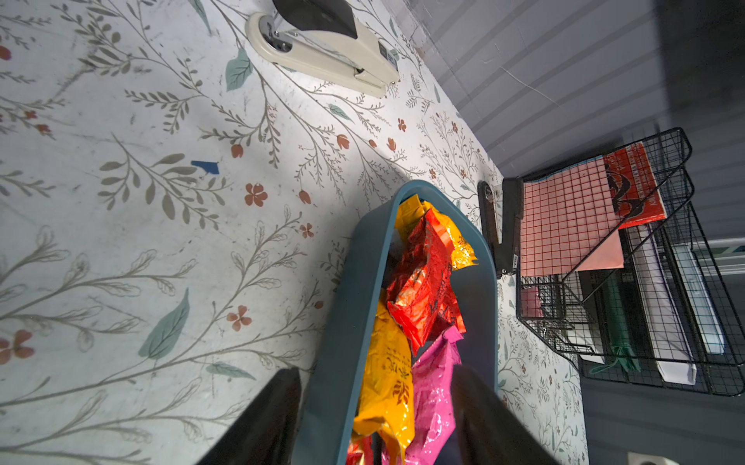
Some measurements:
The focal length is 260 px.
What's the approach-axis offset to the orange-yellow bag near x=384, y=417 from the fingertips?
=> About 2.7cm.
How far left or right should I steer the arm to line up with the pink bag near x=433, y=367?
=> It's 4.7cm to the right.
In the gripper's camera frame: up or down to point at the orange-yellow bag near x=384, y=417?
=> Shift down.
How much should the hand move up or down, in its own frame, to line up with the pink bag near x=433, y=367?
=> It's 9.0cm down.
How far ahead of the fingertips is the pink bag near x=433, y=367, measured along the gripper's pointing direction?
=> Estimated 7.4cm.
